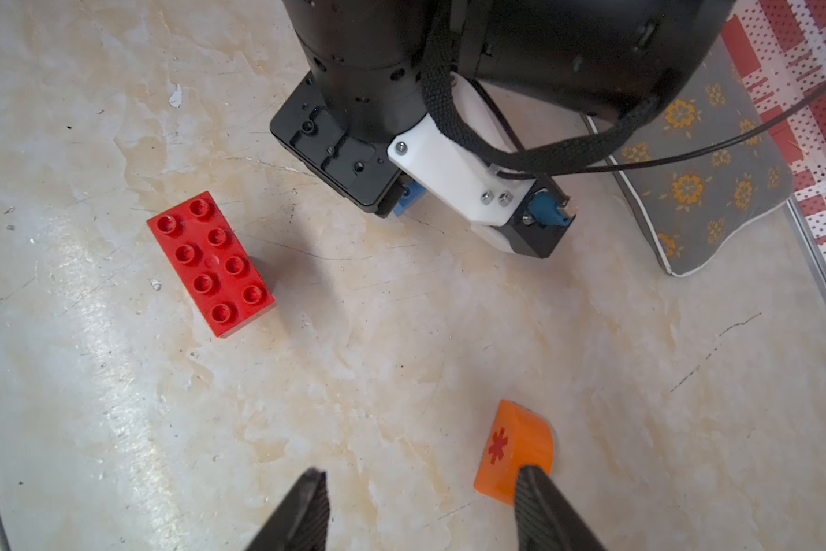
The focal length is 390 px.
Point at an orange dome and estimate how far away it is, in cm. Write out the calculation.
Position in the image: (510, 450)
Edge pixels: (486, 446), (551, 467)
Span in pixels = √((551 − 486)² + (467 − 446)²) = 68 px
Actual span ≈ 4.6 cm
Depth = focal length × actual span / span in pixels = 390 × 4.6 / 68 = 26.4 cm
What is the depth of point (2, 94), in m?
0.250
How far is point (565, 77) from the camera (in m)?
0.115
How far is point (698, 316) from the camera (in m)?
0.377
